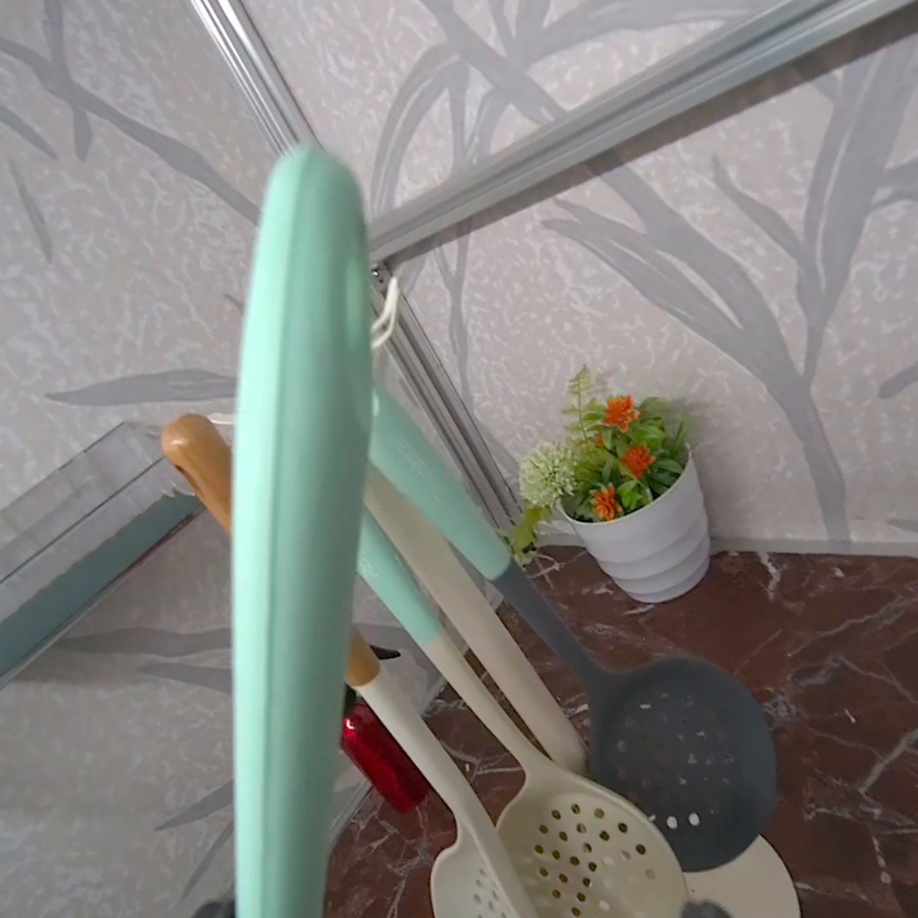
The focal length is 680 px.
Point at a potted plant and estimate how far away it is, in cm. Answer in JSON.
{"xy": [613, 476], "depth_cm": 61.4}
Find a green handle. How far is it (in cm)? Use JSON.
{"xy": [425, 480], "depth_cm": 25.9}
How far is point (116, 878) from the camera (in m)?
0.619
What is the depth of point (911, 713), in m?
0.468
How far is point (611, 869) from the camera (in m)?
0.351
